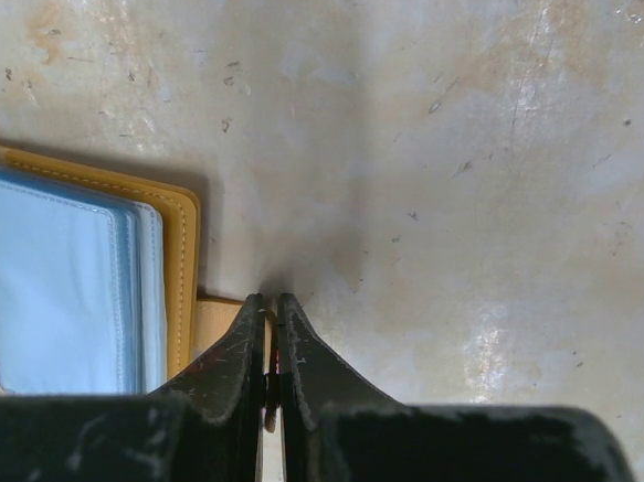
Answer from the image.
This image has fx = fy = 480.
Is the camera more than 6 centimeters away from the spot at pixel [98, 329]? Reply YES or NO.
YES.

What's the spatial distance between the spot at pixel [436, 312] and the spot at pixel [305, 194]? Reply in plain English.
The 3D distance between the spot at pixel [436, 312] and the spot at pixel [305, 194] comes to 5.4 centimeters.

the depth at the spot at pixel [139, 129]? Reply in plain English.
Along the camera's viewing axis, the spot at pixel [139, 129] is 12.5 centimeters out.

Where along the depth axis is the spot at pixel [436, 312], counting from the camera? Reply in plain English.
The camera sees the spot at pixel [436, 312] at a depth of 14.6 centimeters.

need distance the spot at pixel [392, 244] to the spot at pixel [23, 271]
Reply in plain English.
The segment joining the spot at pixel [392, 244] and the spot at pixel [23, 271] has a length of 10.8 centimeters.

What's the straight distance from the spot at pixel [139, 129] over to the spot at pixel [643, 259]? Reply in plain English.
In the real scene, the spot at pixel [139, 129] and the spot at pixel [643, 259] are separated by 13.7 centimeters, point to point.

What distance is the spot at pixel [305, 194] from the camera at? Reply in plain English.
In camera coordinates, the spot at pixel [305, 194] has a depth of 13.0 centimeters.

